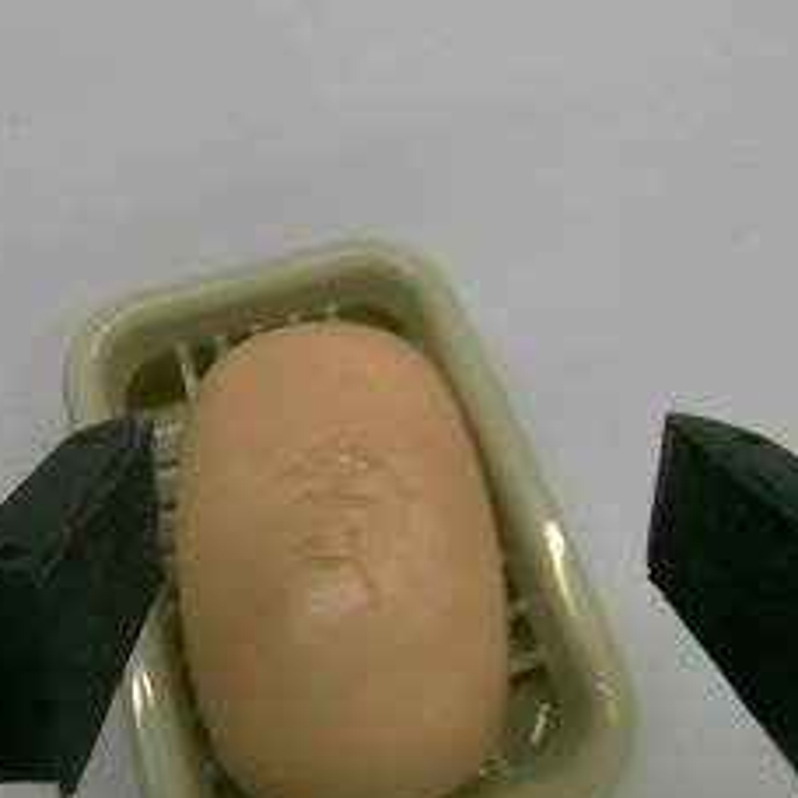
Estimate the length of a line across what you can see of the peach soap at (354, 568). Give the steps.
Real size ≈ 5.4 cm
Endpoints: (179, 595), (498, 546)
Size in the image = √((498 − 179)² + (595 − 546)²) = 323 px
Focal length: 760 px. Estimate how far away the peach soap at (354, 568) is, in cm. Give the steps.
Depth = focal length × real size ÷ size in the image = 760 × 5.4 ÷ 323 = 12.7 cm
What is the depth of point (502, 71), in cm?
23.3
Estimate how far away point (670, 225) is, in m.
0.21
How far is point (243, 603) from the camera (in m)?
0.12
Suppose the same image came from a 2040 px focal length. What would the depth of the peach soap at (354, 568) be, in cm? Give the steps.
Depth = focal length × real size ÷ size in the image = 2040 × 5.4 ÷ 323 = 34.1 cm
